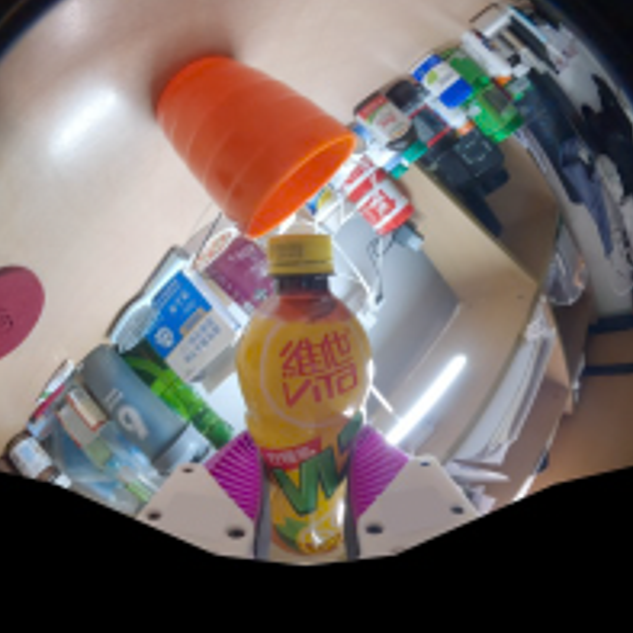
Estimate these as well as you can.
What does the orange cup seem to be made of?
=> Plastic, by the look of it
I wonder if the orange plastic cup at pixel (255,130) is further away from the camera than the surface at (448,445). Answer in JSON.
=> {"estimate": false}
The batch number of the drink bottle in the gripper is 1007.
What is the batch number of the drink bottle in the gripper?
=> The batch number of the drink bottle is 1007.
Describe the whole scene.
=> A gripper with purple ribbed fingers holds a yellow drink bottle above a pale surface, with an orange cup lying near it. Various boxes, containers and other items are crowded around, and part of a dark red round object shows at the left edge. The view is rounded and distorted, with black areas at the bottom and corners.
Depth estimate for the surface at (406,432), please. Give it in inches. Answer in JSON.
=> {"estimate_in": 16.1}
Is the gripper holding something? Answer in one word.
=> Yes
